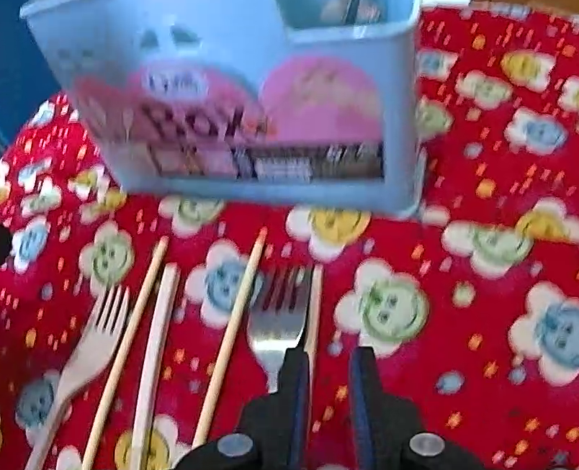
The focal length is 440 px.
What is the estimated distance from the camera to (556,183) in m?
0.209

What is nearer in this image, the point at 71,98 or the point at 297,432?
the point at 297,432

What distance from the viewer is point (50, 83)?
605 mm

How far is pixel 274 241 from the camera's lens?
0.693 feet

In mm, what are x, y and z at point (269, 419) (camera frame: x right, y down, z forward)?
(-5, 40, 89)

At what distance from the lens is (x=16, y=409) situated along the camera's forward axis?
0.185 meters

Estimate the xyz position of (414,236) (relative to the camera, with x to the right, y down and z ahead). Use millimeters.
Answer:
(56, 1, 192)

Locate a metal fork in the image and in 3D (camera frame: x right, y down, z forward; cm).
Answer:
(281,326), at (-0.3, 3.7, 17.5)

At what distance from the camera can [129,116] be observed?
8.11 inches

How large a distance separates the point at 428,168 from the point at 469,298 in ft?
0.315

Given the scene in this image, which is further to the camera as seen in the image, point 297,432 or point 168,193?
point 168,193

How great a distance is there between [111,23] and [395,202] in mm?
157

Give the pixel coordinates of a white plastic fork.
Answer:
(87, 355)

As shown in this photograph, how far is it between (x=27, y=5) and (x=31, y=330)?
0.585 ft

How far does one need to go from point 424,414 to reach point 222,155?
0.483 ft

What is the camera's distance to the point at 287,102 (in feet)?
0.578

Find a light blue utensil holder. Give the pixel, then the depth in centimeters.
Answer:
[245,74], 16.8 centimeters

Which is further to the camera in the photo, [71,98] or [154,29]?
[71,98]

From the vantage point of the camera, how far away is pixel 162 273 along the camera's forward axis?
0.701 ft

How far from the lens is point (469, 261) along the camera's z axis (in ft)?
0.579
